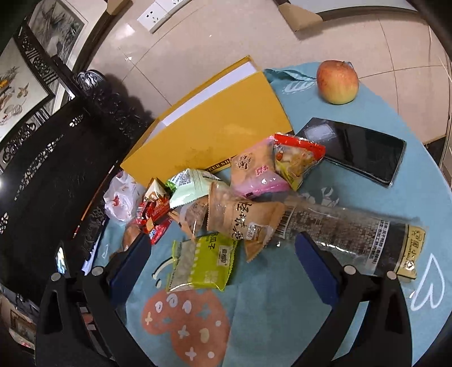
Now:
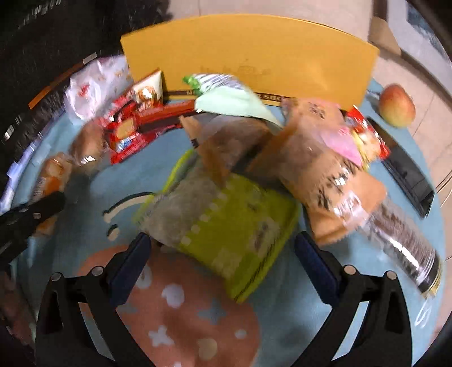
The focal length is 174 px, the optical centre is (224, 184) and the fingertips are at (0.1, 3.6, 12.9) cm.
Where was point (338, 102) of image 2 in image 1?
[269, 136]
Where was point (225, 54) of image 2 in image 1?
[180, 153]
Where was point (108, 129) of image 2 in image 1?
[142, 225]
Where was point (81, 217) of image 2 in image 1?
[141, 280]
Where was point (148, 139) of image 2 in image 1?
[166, 225]
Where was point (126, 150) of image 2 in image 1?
[155, 236]
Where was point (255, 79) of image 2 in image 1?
[208, 157]
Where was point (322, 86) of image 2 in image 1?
[247, 133]
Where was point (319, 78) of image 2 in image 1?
[241, 130]
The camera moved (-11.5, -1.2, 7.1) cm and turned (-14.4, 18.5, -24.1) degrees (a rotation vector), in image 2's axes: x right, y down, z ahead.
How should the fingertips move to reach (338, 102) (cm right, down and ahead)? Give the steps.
Same point in image 1: (269, 136)
Lens distortion: too large to triangulate
Estimated depth ≈ 16.6 cm
Right of the camera ≈ 14.4 cm
Down from the camera ≈ -10.4 cm
Offset = (right, down, depth) - fingertips = (14.4, -10.4, 16.6) - (0.1, 3.6, 12.9) = (14.3, -14.0, 3.7) cm
If I closed now, would that point be between the fingertips? no
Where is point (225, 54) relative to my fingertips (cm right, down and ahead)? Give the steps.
Same point in image 1: (180, 153)
Lens distortion: noticeable, but triangulation still works here
With the camera's turn undone = (180, 153) rotated by (14.4, -18.5, 24.1) degrees = (138, 64)
Shift in x = 138 - 225 = -87 px
Pixels from centre = 138 - 224 = -86 px
Depth = (focal length · move right - pixels from centre · move ahead) / shift = (174 · (-11.5) - (-86) · 7.1) / (-87) = (-2001 - (-610.6)) / (-87) = -1390.4 / (-87) = 16.0 cm
Right of the camera ≈ 0.2 cm
Down from the camera ≈ -15.1 cm
Offset = (right, down, depth) - fingertips = (0.2, -15.1, 16.0) - (0.1, 3.6, 12.9) = (0.1, -18.7, 3.1) cm
If I closed now, would that point be between the fingertips? no
